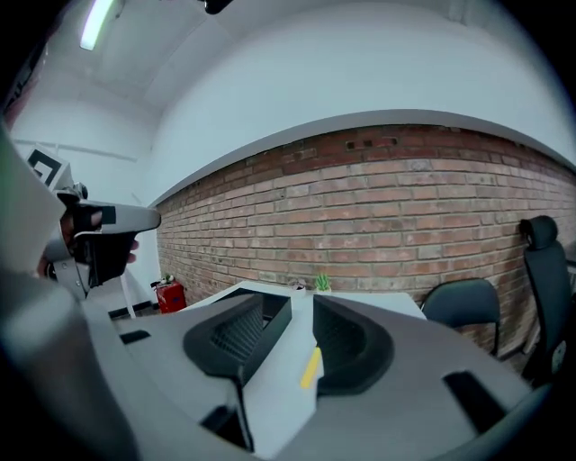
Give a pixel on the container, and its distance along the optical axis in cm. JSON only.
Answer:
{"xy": [274, 318], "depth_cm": 27.4}

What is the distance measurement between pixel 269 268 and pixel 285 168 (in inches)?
19.25

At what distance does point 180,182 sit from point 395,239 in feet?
4.29

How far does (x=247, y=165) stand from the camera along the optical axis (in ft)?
2.31

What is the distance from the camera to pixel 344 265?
0.51 m

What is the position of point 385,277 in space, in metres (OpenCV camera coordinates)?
(0.375, 0.190, 0.437)

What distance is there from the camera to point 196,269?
3.052 ft

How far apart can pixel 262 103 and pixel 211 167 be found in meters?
0.45

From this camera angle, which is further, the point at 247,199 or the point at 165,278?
the point at 165,278

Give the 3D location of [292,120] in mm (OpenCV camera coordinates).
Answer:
(19, -420, 444)

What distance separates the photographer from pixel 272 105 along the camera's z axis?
0.48 m

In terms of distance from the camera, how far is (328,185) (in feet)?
1.75

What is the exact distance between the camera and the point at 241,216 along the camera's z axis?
0.72 m

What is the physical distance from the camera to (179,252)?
41.68 inches

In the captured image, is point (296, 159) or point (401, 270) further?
point (296, 159)

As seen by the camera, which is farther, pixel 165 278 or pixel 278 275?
pixel 165 278

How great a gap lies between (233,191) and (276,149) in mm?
343

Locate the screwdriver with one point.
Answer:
(312,368)

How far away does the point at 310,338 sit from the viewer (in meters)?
0.28
